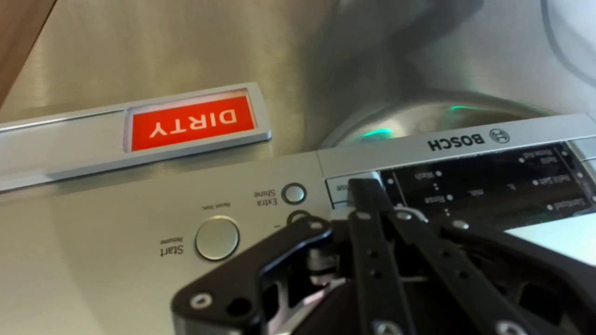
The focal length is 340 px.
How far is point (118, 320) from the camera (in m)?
0.149
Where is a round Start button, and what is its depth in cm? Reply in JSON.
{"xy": [218, 238], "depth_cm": 16.7}
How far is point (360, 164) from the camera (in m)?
0.192
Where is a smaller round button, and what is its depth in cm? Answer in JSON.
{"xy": [294, 193], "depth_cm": 18.1}
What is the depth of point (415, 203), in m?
0.181
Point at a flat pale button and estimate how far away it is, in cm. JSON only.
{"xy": [337, 195], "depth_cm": 18.1}
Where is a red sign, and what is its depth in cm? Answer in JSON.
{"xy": [193, 120], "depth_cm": 22.1}
